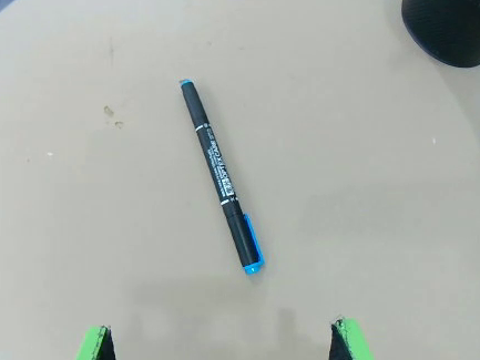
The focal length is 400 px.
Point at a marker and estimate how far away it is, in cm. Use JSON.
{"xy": [221, 177], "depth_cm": 24.4}
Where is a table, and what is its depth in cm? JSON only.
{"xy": [22, 230], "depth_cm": 27.3}
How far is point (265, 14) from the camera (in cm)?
26.3
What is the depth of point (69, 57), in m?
0.283
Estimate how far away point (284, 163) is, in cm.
25.0
